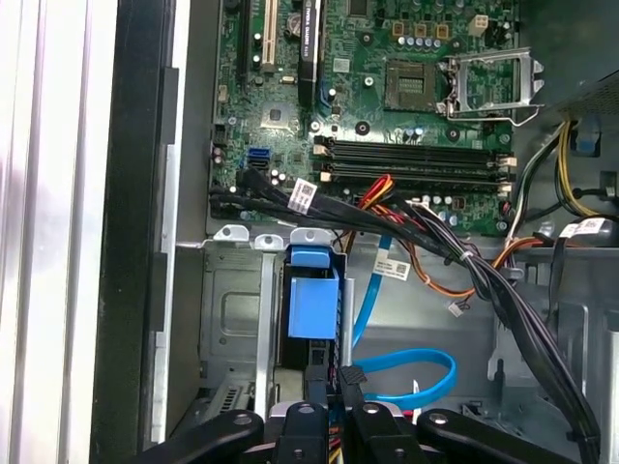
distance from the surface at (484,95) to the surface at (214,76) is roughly 8.8 inches
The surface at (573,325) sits 9.7 inches from the camera.
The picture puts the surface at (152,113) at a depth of 5.9 inches.
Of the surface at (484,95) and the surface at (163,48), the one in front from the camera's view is the surface at (163,48).
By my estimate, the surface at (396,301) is 12.9 inches from the camera.
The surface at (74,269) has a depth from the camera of 12.7 inches.
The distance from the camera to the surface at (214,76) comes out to 12.2 inches.
